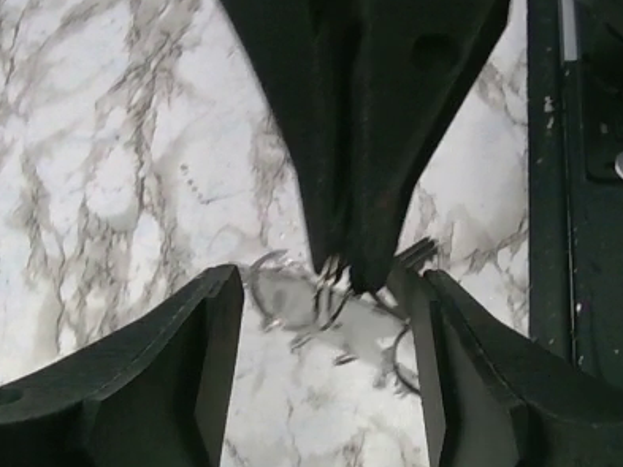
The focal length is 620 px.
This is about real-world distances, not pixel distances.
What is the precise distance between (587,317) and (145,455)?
1.290ft

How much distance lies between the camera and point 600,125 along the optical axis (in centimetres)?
45.7

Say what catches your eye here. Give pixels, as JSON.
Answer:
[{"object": "rings", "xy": [287, 296]}]

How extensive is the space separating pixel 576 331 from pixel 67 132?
0.45 meters

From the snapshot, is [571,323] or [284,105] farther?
[571,323]

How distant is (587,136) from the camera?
45.7 centimetres

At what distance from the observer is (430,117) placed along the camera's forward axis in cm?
11.0

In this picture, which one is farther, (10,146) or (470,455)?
(10,146)

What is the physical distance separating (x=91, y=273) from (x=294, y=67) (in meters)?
0.43

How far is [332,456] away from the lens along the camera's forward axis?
0.41 meters

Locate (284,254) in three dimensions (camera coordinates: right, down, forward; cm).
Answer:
(-2.0, 1.5, 47.2)

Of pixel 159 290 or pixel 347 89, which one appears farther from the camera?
pixel 159 290

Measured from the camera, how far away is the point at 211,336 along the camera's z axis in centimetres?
11.9

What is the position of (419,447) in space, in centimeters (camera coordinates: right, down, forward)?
(7.0, 13.8, 40.4)

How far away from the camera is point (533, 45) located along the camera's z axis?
50.5 cm

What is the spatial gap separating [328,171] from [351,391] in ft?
1.05

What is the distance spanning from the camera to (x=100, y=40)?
0.59 m

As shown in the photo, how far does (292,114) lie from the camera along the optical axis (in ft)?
0.39
